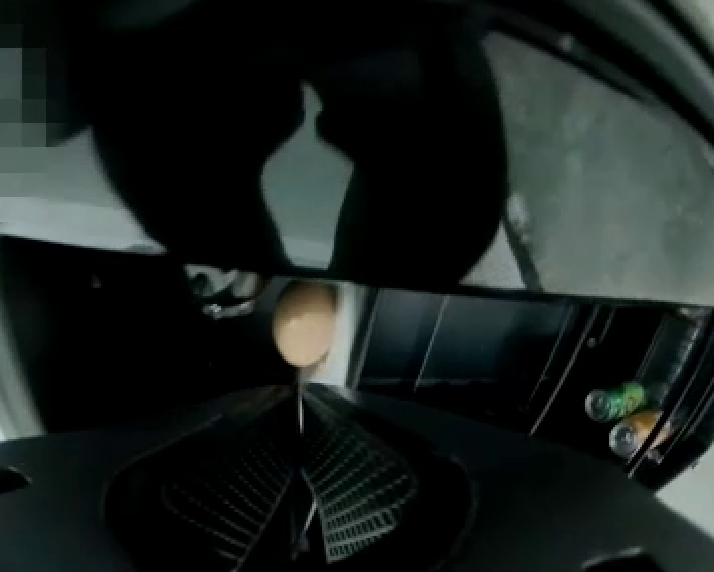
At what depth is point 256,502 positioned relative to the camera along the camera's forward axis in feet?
0.235

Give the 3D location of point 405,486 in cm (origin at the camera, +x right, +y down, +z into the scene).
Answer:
(1.0, 3.9, 5.6)

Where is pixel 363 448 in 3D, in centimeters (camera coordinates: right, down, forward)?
(0.2, 3.7, 6.8)

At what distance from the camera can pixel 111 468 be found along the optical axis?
38 mm

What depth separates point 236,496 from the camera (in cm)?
6.4

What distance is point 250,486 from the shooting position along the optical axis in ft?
0.229

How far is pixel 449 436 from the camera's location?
0.060m

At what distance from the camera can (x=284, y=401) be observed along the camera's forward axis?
86 millimetres

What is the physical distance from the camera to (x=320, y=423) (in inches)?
3.27

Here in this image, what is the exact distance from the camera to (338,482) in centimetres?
7.7

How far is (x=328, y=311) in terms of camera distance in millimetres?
185

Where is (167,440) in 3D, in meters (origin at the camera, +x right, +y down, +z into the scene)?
(-0.035, 0.031, 0.050)
